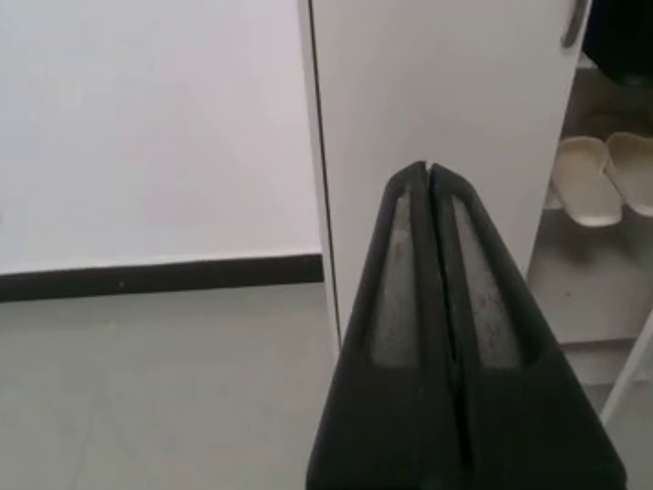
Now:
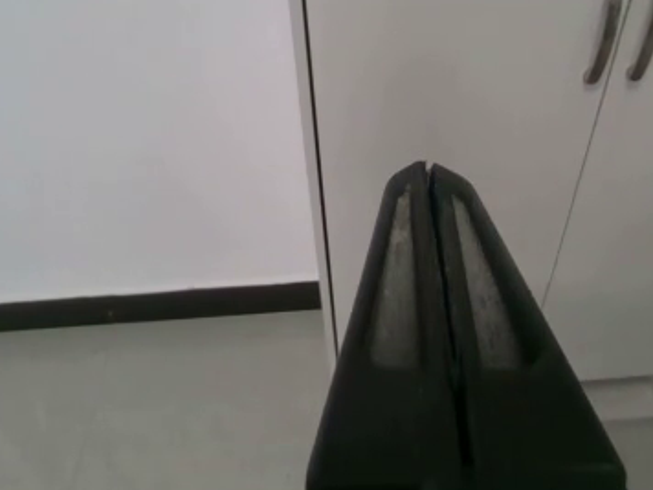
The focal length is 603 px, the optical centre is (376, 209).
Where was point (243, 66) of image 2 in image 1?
[250, 43]
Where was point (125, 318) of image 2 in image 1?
[136, 289]
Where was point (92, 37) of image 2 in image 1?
[110, 15]
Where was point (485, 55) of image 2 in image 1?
[470, 20]
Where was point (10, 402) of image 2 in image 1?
[27, 366]
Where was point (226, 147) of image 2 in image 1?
[234, 121]
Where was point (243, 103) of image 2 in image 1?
[249, 79]
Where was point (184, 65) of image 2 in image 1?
[195, 41]
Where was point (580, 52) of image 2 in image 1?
[556, 18]
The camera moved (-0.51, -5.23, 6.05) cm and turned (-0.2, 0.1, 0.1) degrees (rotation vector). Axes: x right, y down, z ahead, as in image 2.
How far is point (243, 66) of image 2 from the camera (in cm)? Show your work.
Same point in image 1: (250, 43)
Lens distortion: small
Without the rotation = (250, 43) rotated by (0.2, -0.1, -0.1) degrees = (248, 41)
Parallax in y = 41 - 66 = -25 px
Pixels from centre = 41 - 209 = -168 px
Depth = (focal length * move down - pixels from centre * move ahead) / parallax = (603 * (-5.23) - (-168) * 6.05) / (-25) = (-3153.69 - (-1016.4)) / (-25) = -2137.29 / (-25) = 85.5 cm
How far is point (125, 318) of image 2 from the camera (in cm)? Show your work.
Same point in image 1: (136, 289)
Lens distortion: small
Without the rotation = (136, 289) rotated by (0.2, -0.1, -0.1) degrees = (135, 287)
Parallax in y = 287 - 318 = -31 px
Pixels from centre = 287 - 209 = 78 px
Depth = (focal length * move down - pixels from centre * move ahead) / parallax = (603 * (-5.23) - 78 * 6.05) / (-31) = (-3153.69 - 471.9) / (-31) = -3625.59 / (-31) = 117.0 cm
